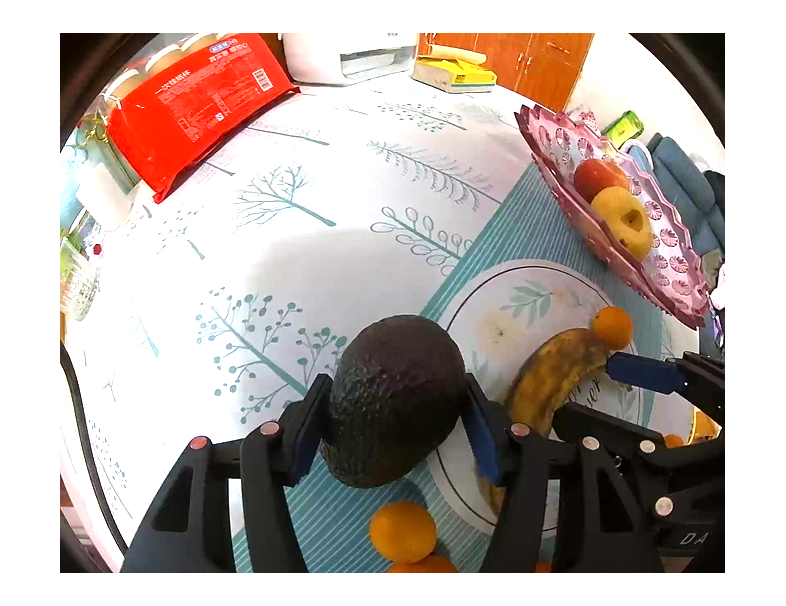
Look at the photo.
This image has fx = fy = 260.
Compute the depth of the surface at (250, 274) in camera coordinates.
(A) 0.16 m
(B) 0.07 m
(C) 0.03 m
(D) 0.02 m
A

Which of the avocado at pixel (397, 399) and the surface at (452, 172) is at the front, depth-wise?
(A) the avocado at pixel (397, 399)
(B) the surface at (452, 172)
A

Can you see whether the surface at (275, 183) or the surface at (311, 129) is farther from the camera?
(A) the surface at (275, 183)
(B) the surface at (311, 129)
B

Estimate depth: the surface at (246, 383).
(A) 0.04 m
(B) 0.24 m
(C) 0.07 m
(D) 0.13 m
D

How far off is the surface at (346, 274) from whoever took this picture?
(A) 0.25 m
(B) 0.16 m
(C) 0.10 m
B

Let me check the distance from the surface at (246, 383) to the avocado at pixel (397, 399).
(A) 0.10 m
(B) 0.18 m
A

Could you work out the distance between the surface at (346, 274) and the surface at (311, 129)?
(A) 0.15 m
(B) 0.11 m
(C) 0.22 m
C

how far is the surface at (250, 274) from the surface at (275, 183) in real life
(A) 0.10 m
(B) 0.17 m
A

